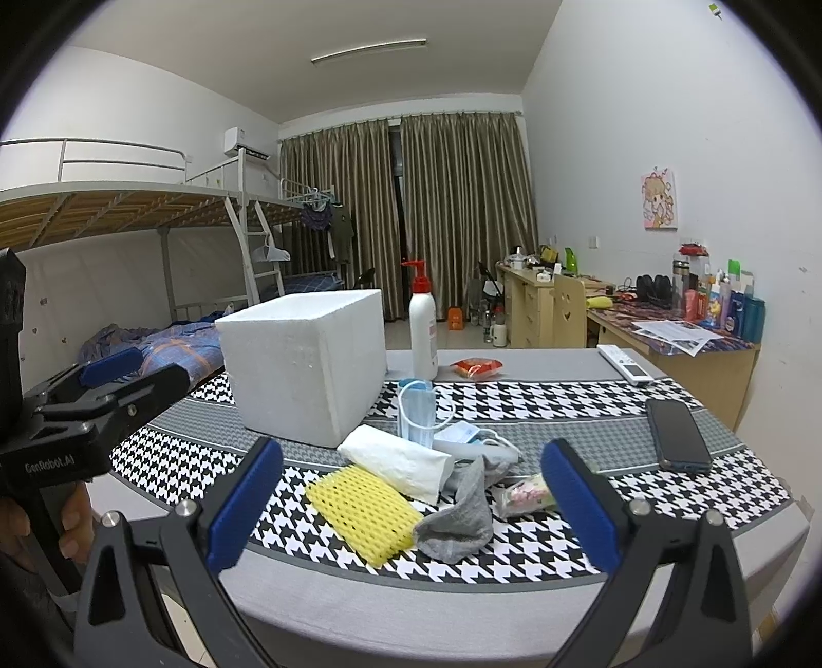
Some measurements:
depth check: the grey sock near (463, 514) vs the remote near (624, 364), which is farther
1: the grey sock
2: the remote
2
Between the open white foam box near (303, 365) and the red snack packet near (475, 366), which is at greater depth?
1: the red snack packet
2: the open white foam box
1
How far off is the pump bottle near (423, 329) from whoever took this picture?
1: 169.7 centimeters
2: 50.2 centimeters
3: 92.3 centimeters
2
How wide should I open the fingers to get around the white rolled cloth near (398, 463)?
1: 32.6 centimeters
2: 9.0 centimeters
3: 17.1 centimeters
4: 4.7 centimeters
4
